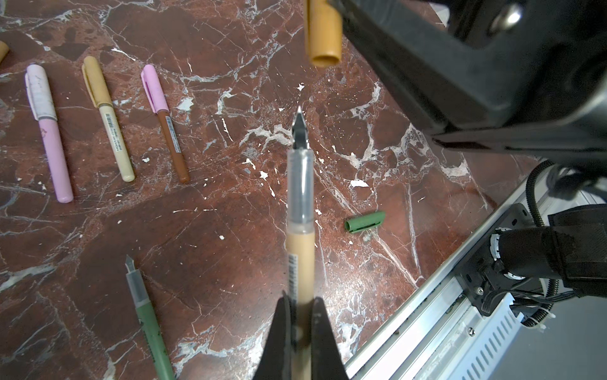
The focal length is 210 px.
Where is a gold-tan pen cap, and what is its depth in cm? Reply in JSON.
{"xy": [323, 32], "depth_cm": 8.0}
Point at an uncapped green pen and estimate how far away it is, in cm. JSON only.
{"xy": [148, 316], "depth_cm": 19.0}
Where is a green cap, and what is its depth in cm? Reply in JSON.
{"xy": [364, 222], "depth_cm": 27.4}
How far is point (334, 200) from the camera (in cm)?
28.3
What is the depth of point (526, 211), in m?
0.365
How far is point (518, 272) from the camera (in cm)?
29.4
